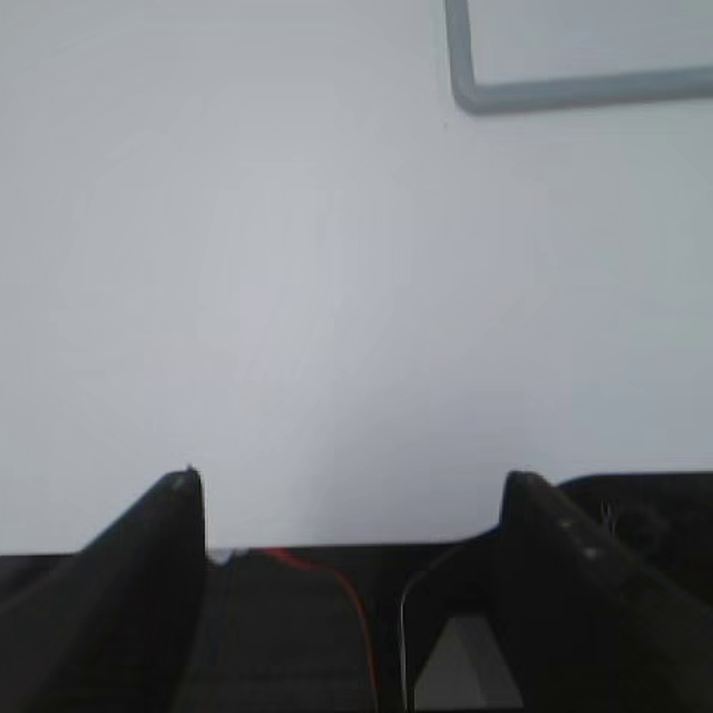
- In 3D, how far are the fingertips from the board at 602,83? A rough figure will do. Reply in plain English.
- Distance is 0.25m.
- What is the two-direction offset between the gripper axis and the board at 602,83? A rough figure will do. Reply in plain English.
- It's 0.10m right and 0.06m up in the gripper's frame.
